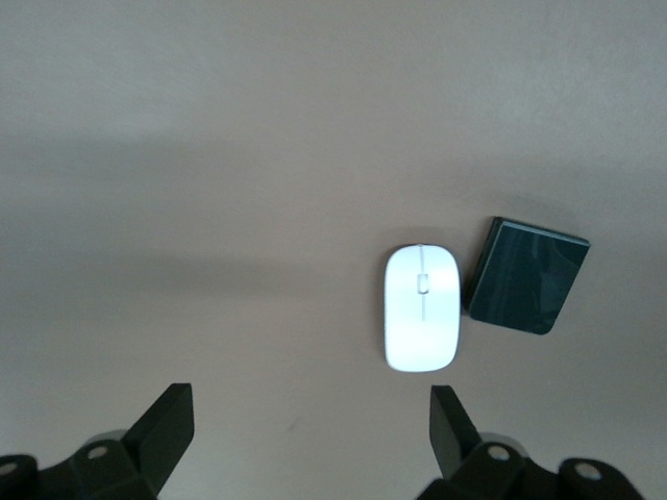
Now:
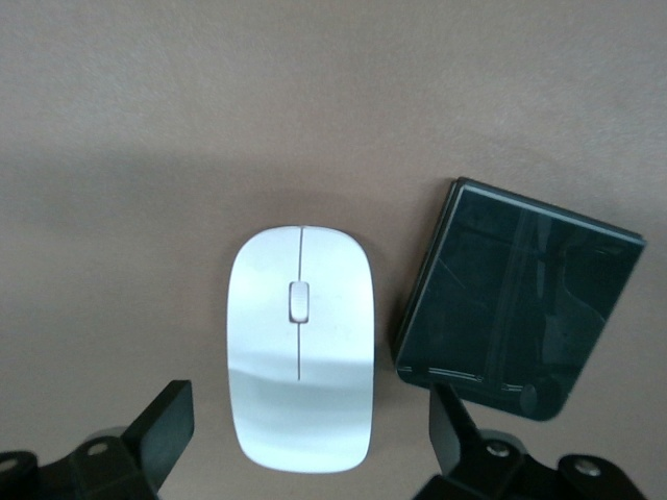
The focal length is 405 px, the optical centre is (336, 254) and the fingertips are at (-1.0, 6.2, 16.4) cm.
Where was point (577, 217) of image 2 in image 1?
[557, 234]
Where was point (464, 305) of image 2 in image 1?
[502, 280]
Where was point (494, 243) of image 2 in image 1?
[516, 249]
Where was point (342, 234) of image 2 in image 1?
[441, 248]
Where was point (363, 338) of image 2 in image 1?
[454, 300]
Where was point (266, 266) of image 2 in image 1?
[405, 266]
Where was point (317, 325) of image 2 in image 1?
[432, 295]
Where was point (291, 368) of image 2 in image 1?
[419, 315]
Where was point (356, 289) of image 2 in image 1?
[450, 275]
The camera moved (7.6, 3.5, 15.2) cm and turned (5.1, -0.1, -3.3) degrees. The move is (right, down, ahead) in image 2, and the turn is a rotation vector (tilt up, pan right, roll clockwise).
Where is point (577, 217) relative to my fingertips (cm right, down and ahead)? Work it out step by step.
In image 1: (557, 234)
Lens distortion: small
With the camera's turn undone = (557, 234) rotated by (-5.1, 0.1, 3.3) degrees = (558, 283)
Disparity in y = 283 - 217 = 66 px
Pixels from centre = 283 - 254 = 29 px
Depth = (focal length × move down - pixels from centre × move ahead) / disparity = (405 × 3.5 - 29 × 15.2) / 66 = (1417.5 - 440.8) / 66 = 976.7 / 66 = 14.8 cm
Right of the camera = (x - centre x) × depth / focal length = (577 - 336) × 14.8 / 405 = 8.8 cm
Down from the camera = (y - centre y) × depth / focal length = (217 - 254) × 14.8 / 405 = -1.4 cm
Offset = (right, down, depth) - fingertips = (8.8, -1.4, 14.8) - (-1.0, 6.2, 16.4) = (9.8, -7.6, -1.6) cm
Would closing now pinch that exact spot? no
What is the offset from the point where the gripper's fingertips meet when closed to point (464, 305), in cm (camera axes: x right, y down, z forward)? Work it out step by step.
In image 1: (502, 280)
Lens distortion: small
With the camera's turn undone = (502, 280) rotated by (-5.1, 0.1, 3.3) degrees = (502, 326)
Disparity in x = 502 - 464 = 38 px
Pixels from centre = 502 - 336 = 166 px
Depth = (focal length × move right - pixels from centre × move ahead) / disparity = (405 × 7.6 - 166 × 15.2) / 38 = (3078 - 2523.2) / 38 = 554.8 / 38 = 14.6 cm
Right of the camera = (x - centre x) × depth / focal length = (464 - 336) × 14.6 / 405 = 4.6 cm
Down from the camera = (y - centre y) × depth / focal length = (305 - 254) × 14.6 / 405 = 1.8 cm
Offset = (right, down, depth) - fingertips = (4.6, 1.8, 14.6) - (-1.0, 6.2, 16.4) = (5.6, -4.4, -1.8) cm
Would closing now pinch that exact spot? no
